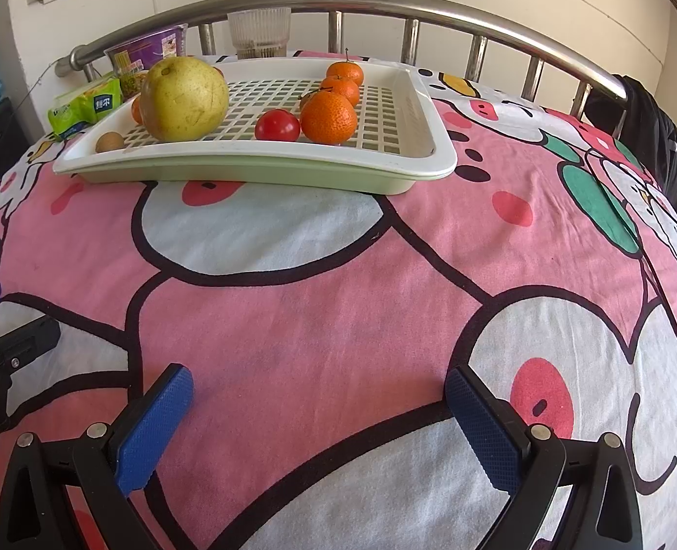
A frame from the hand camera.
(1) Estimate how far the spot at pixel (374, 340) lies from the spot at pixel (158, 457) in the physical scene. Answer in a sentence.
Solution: The distance from the spot at pixel (158, 457) to the spot at pixel (374, 340) is 9.5 centimetres.
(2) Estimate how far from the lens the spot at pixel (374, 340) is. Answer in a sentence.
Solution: Seen from the camera, the spot at pixel (374, 340) lies at a depth of 12.4 centimetres.
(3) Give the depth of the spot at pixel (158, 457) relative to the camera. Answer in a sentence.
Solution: The spot at pixel (158, 457) sits 6.9 centimetres from the camera.
